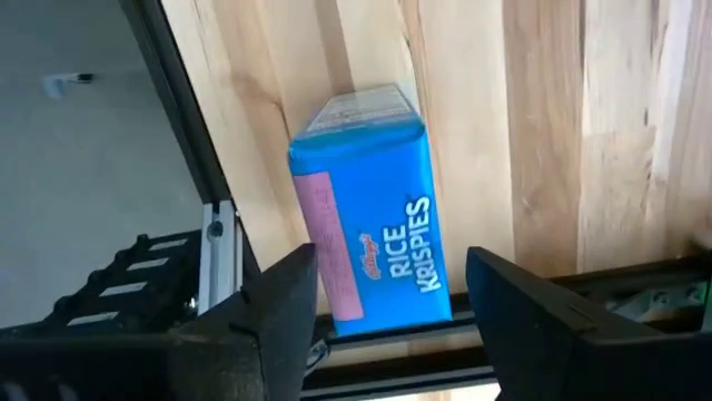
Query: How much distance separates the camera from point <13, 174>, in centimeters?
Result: 95.3 cm from the camera.
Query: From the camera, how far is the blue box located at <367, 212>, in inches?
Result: Approximately 4.1 in.
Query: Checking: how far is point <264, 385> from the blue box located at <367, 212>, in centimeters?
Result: About 5.5 cm, straight-line.
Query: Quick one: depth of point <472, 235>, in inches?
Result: The depth is 9.8 in.
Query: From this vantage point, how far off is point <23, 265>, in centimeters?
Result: Roughly 122.8 cm.
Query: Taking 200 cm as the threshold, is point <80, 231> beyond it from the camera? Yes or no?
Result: No
